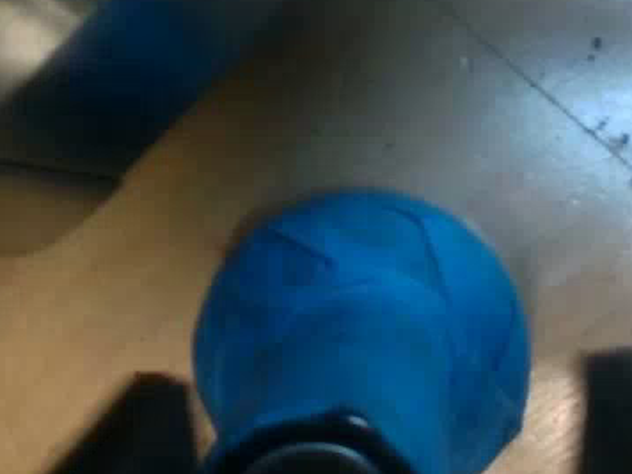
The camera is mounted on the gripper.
depth of the blue tamper at (366,323):
12.7 cm
depth of the spot at pixel (251,341):
13.8 cm
depth of the spot at pixel (281,256):
14.8 cm
depth of the spot at pixel (160,322):
16.8 cm
depth of the spot at pixel (190,441):
11.8 cm
depth of the spot at pixel (254,151):
16.2 cm
Distance (the blue tamper at (366,323), the spot at pixel (568,311)):
4.7 cm
line length the spot at pixel (492,109) to the spot at pixel (251,341):
5.1 cm
